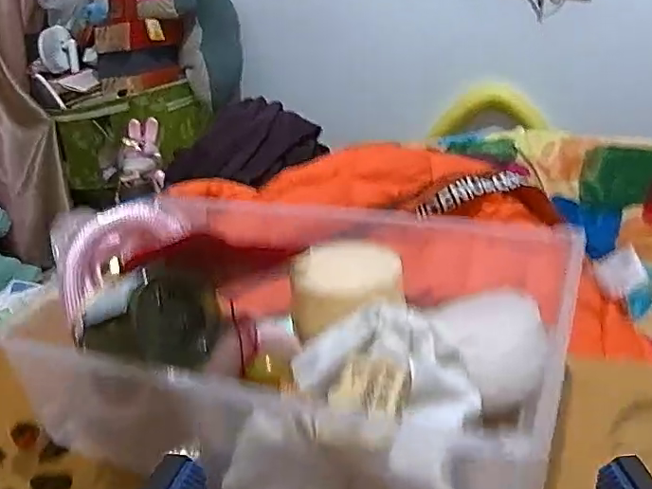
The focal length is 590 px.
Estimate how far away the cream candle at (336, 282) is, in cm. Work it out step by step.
Real span ≈ 5.5 cm
Endpoints: (291, 301), (400, 258)
Span in the image = sqrt((400 - 291)^2 + (301 - 258)^2) = 117 px
Depth = focal length * real span / span in the image = 590 * 5.5 / 117 = 27.7 cm
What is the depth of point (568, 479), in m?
0.26
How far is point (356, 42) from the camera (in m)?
1.75
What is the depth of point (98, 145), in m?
1.66
